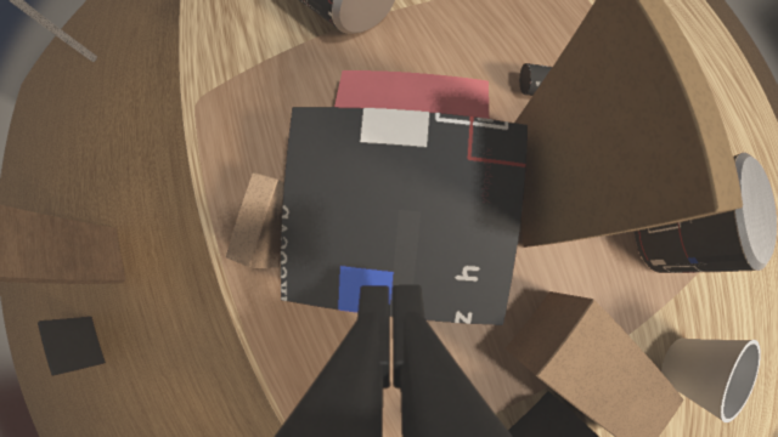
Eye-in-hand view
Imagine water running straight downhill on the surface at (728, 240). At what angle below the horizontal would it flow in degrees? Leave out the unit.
90
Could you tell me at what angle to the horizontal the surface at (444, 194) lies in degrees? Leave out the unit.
14
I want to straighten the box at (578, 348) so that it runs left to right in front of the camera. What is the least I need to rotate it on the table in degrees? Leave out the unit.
41
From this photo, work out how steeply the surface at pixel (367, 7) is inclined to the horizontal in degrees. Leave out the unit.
90
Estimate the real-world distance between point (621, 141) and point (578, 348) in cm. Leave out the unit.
10.9
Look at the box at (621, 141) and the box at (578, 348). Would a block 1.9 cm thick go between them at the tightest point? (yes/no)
yes
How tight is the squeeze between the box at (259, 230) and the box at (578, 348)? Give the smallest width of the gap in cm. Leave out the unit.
16.9
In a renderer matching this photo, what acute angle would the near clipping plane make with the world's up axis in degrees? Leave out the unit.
81
